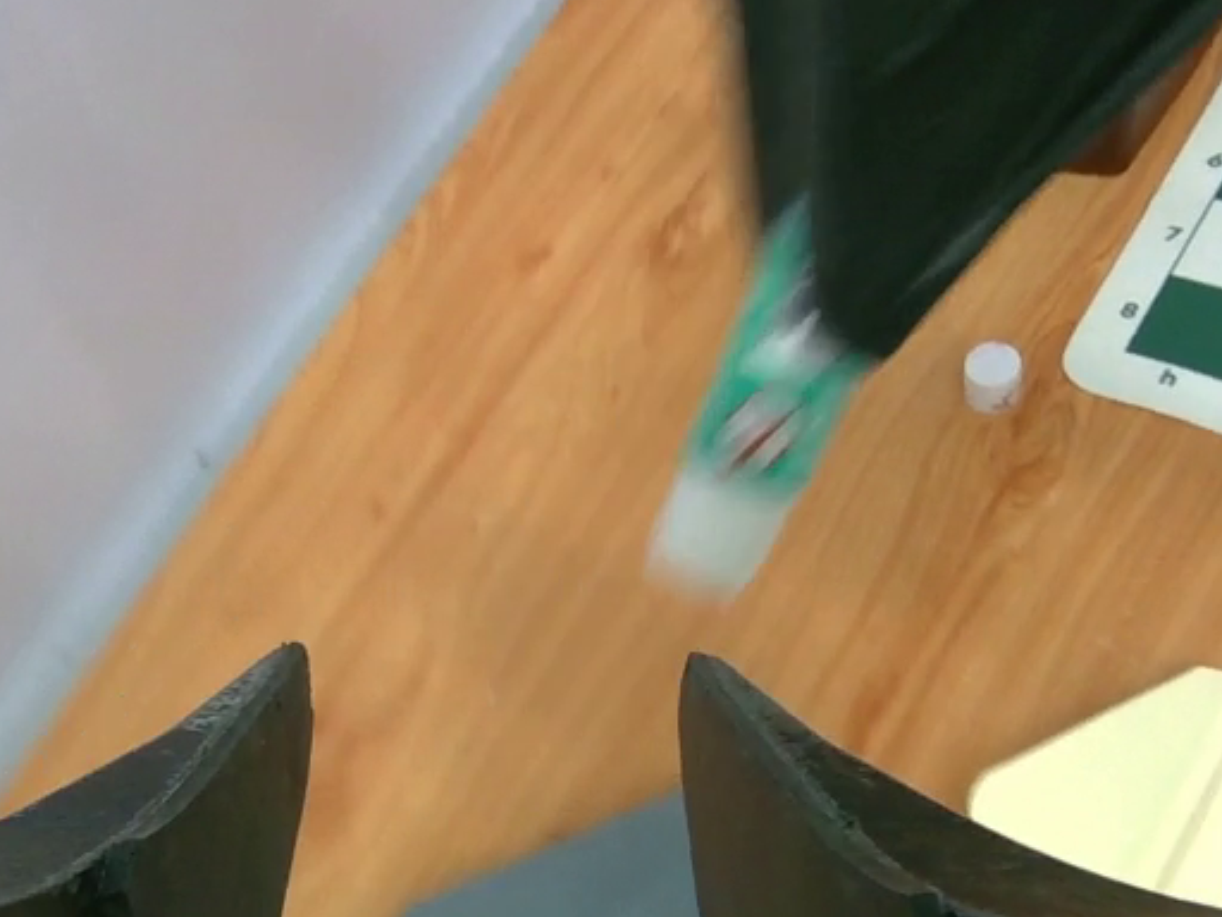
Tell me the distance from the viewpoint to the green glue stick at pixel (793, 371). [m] Close to 0.140 meters.
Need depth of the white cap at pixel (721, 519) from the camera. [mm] I'd estimate 150 millimeters.
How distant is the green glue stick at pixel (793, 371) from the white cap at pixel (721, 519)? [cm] Around 2.3 centimeters, point to point.
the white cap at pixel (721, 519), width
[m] About 0.017 meters across.
